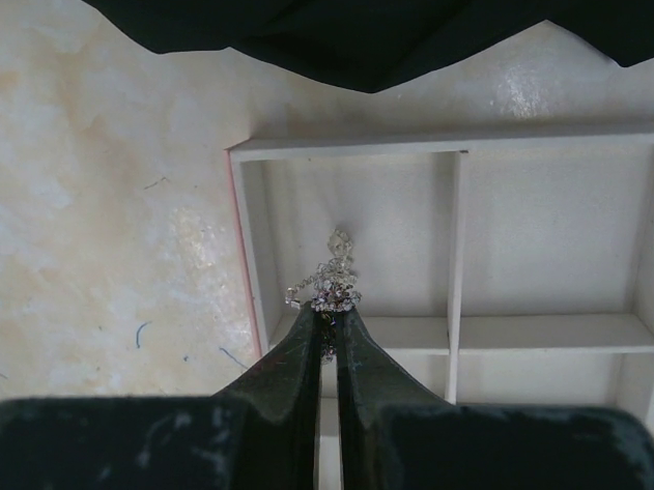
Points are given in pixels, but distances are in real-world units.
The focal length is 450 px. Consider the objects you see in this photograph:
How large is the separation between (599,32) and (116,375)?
27.9 cm

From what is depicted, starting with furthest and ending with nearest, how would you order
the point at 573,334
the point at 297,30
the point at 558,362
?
the point at 558,362 > the point at 573,334 > the point at 297,30

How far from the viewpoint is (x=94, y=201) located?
0.712 feet

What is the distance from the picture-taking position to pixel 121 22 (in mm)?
154

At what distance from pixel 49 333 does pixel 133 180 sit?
112mm

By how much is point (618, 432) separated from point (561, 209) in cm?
16.5

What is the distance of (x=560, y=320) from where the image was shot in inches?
7.42

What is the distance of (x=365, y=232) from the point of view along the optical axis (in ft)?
0.64

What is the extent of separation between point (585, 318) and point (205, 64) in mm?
191

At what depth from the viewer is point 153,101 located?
0.19m

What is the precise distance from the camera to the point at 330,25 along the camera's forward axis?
149mm

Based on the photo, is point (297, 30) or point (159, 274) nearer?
point (297, 30)

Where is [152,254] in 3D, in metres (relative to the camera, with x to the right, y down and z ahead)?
(-0.085, 0.005, 0.222)

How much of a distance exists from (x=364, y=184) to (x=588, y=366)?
0.435 feet

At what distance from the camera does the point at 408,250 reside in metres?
0.19

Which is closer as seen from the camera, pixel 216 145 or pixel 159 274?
pixel 216 145

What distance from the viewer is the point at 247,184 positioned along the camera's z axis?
17.2 centimetres

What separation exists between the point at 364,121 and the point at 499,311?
0.334 feet

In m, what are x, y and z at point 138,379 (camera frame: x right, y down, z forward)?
(-0.106, 0.076, 0.255)

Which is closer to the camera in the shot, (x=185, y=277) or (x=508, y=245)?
(x=508, y=245)

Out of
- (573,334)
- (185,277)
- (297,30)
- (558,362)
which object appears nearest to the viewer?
(297,30)

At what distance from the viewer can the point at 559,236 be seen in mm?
180

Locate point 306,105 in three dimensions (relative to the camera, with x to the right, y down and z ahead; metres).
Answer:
(-0.008, -0.057, 0.183)
